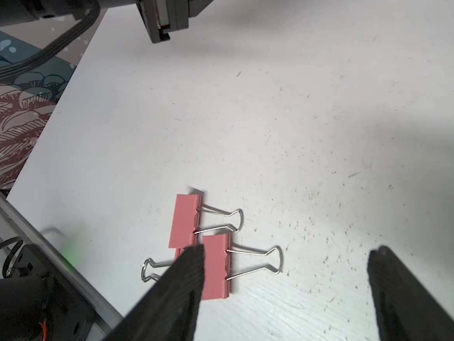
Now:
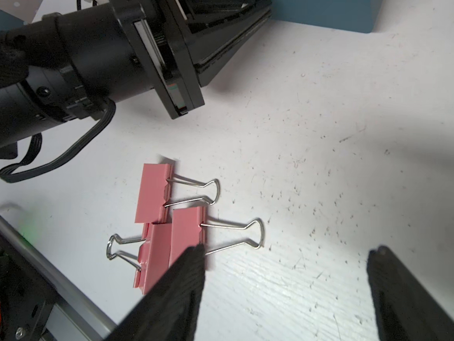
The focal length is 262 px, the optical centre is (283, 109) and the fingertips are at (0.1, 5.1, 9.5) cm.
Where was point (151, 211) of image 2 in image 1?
[182, 238]
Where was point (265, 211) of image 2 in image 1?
[283, 239]
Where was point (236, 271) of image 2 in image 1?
[258, 294]
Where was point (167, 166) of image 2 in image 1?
[197, 197]
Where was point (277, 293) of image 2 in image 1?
[294, 316]
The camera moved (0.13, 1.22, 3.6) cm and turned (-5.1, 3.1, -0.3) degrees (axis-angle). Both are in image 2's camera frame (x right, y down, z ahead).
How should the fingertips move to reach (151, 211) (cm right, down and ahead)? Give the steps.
In image 1: (182, 238)
Lens distortion: small
Corrected for the turn = (182, 238) rotated by (5.1, -3.1, 0.3) degrees = (169, 212)
Shift in x = 169 - 151 = 18 px
Pixels from centre = 169 - 283 = -114 px
Depth = (focal length × move right - pixels from centre × move ahead) / shift = (262 × 0.13 - (-114) × 3.6) / 18 = (34.06 - (-410.4)) / 18 = 444.46 / 18 = 24.7 cm
Right of the camera ≈ -12.5 cm
Down from the camera ≈ 9.0 cm
Offset = (right, down, depth) - fingertips = (-12.5, 9.0, 24.7) - (0.1, 5.1, 9.5) = (-12.6, 3.9, 15.2) cm
Between the fingers? no
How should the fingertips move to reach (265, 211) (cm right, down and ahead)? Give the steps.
In image 1: (283, 239)
Lens distortion: small
Corrected for the turn = (283, 239) rotated by (5.1, -3.1, 0.3) degrees = (268, 211)
Shift in x = 268 - 265 = 3 px, too small to triangulate
Depth by eye ≈ 21.7 cm
Right of the camera ≈ -1.5 cm
Down from the camera ≈ 7.9 cm
Offset = (right, down, depth) - fingertips = (-1.5, 7.9, 21.7) - (0.1, 5.1, 9.5) = (-1.6, 2.8, 12.2) cm
Between the fingers? no
